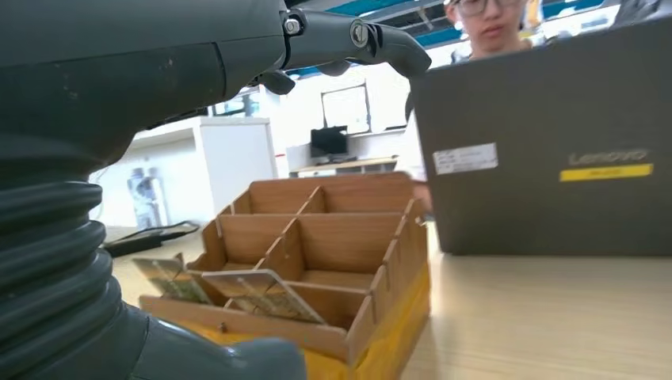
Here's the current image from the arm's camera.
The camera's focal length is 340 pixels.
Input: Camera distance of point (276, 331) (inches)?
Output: The depth is 8.0 inches.
